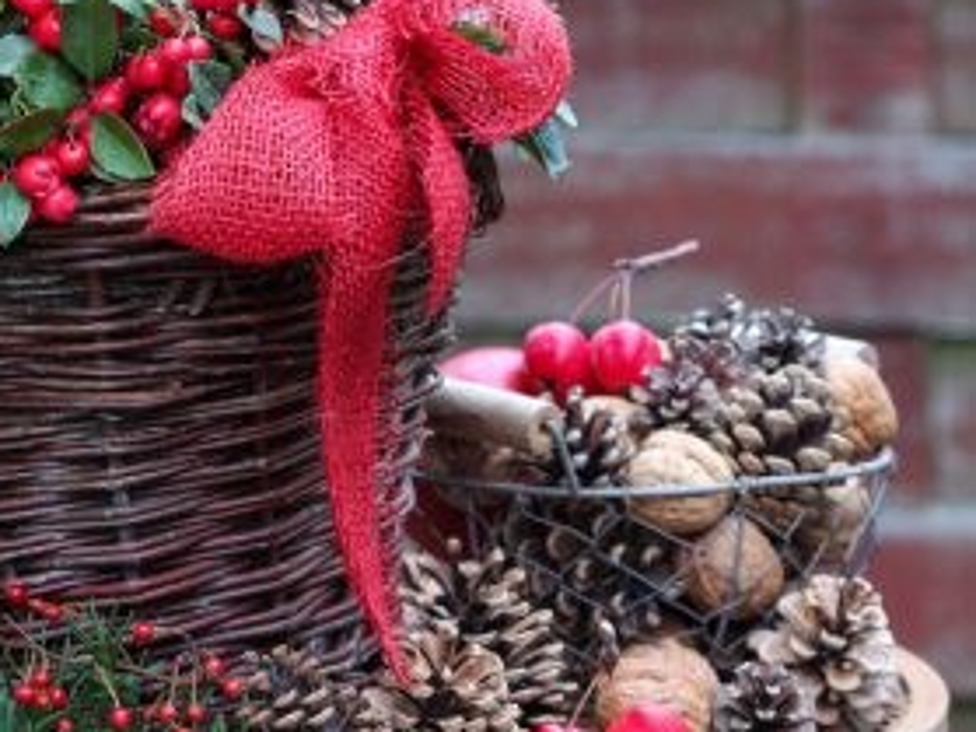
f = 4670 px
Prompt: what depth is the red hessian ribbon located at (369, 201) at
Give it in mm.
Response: 1630 millimeters

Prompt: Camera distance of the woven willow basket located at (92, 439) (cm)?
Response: 166.8 centimeters

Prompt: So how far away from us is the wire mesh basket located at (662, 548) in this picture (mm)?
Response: 1804 millimeters

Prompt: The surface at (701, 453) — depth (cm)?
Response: 180.0 centimeters

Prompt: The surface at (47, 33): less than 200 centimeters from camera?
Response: Yes

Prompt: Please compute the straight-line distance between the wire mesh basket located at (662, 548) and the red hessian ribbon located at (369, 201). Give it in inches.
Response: 10.0 inches

